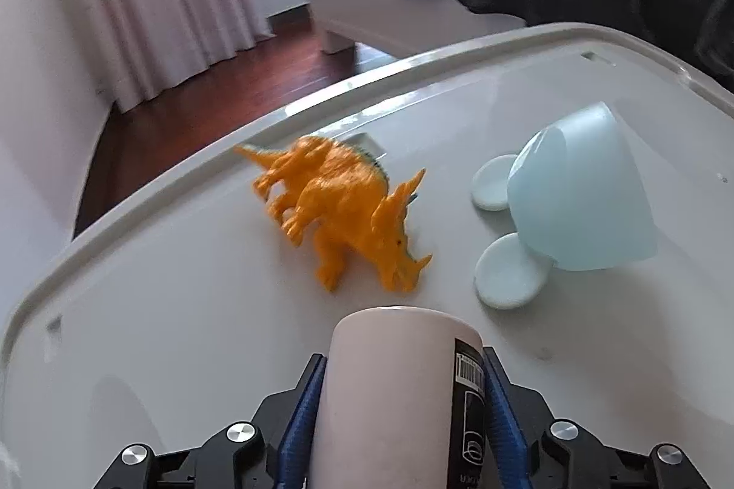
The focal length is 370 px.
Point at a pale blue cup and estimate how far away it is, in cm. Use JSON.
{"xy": [577, 200], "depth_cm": 10.3}
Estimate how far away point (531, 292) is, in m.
0.13
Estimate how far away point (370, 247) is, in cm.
13.4
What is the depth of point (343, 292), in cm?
14.8
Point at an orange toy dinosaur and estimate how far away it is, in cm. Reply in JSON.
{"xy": [335, 186], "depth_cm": 13.1}
